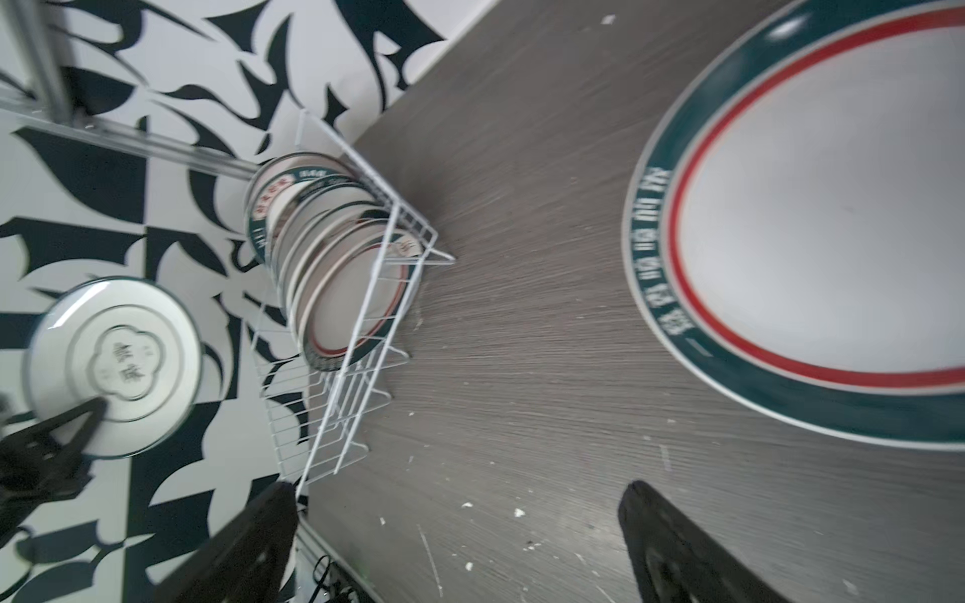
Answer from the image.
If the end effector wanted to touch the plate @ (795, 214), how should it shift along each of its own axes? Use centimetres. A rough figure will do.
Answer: 17 cm to the right, 5 cm up, 12 cm forward
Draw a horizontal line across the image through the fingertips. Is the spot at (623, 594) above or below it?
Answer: below
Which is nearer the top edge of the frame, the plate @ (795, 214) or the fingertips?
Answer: the plate @ (795, 214)
